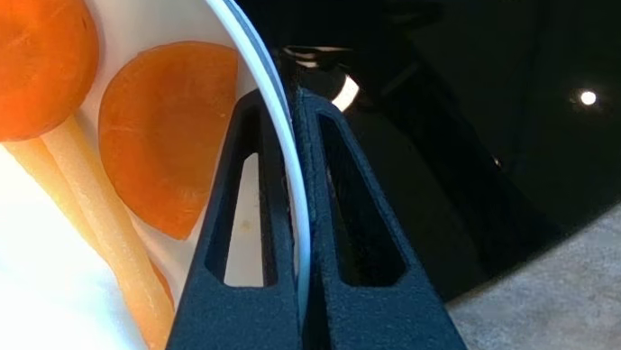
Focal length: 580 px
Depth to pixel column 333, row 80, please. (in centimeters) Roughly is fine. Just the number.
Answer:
23
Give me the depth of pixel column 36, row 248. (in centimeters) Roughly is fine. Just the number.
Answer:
16
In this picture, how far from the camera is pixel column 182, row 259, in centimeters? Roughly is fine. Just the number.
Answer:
15
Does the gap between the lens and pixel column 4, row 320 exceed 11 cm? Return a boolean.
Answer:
true
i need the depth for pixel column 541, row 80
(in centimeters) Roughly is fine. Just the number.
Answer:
23
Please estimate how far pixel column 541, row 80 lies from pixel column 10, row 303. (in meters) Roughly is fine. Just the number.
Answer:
0.20
